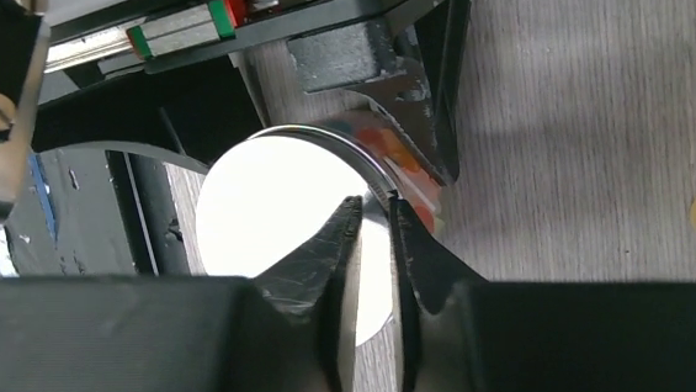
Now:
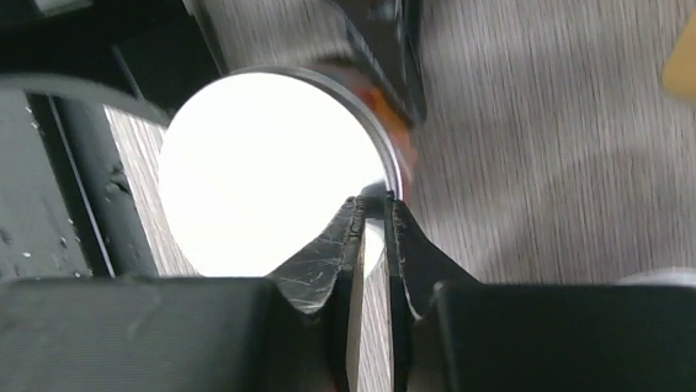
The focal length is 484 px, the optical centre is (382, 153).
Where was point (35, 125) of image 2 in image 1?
[110, 178]
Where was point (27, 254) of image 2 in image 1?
hidden
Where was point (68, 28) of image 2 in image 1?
moved
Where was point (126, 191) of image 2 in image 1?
[180, 240]
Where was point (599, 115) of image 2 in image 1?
[621, 240]
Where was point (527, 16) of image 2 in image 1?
[554, 138]
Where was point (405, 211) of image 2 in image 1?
on the gripper
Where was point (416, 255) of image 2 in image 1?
on the gripper
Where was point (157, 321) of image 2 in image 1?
on the gripper
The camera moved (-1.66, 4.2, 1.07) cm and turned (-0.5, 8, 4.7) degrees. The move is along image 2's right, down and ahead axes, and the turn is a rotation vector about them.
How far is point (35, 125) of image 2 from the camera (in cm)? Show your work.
In image 1: (110, 178)
Lens distortion: small
With the camera's turn undone = (110, 178) rotated by (0.5, -8, -4.7) degrees = (16, 203)
Parallax in y = 203 - 125 = 78 px
Pixels from centre = 203 - 153 = 50 px
Depth = (focal length * move down - pixels from centre * move ahead) / parallax = (484 * 4.2 - 50 * 1.07) / 78 = (2032.8 - 53.5) / 78 = 1979.3 / 78 = 25.4 cm
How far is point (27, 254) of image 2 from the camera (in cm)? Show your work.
In image 1: hidden, so can't triangulate
Estimated depth ≈ 26.9 cm
